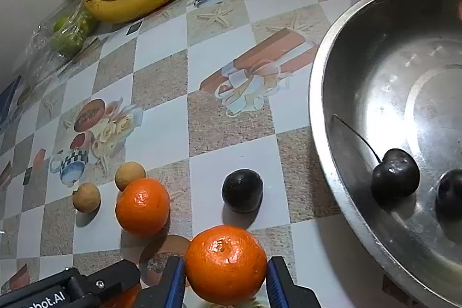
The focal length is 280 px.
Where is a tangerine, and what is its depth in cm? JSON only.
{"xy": [225, 261], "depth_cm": 11.3}
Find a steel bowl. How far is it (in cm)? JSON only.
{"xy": [422, 69], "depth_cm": 15.0}
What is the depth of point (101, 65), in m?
0.311
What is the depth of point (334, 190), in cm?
12.8
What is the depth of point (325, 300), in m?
0.143
